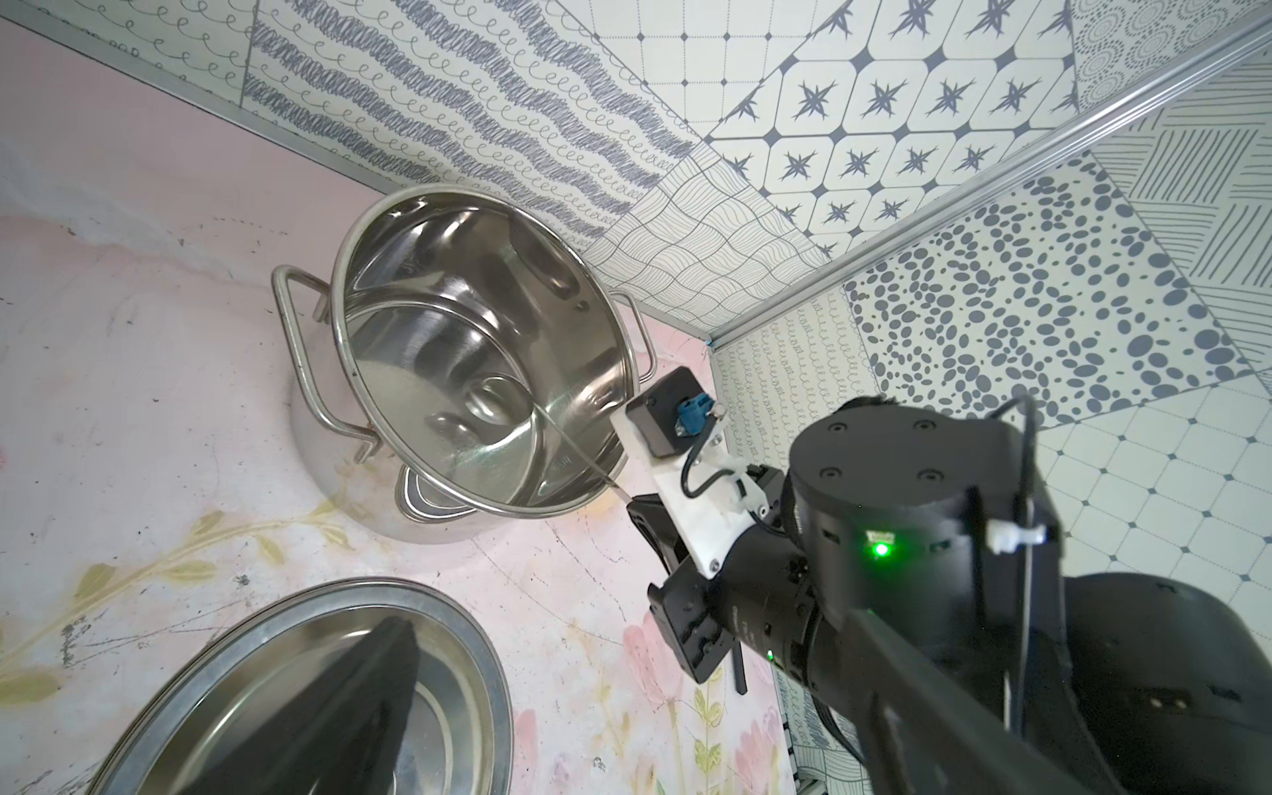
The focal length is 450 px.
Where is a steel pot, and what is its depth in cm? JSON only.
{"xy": [461, 305], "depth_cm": 50.8}
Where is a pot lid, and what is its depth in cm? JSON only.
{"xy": [267, 660], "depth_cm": 31.1}
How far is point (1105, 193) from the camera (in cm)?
58.7
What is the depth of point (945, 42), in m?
0.493
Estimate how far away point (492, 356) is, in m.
0.531
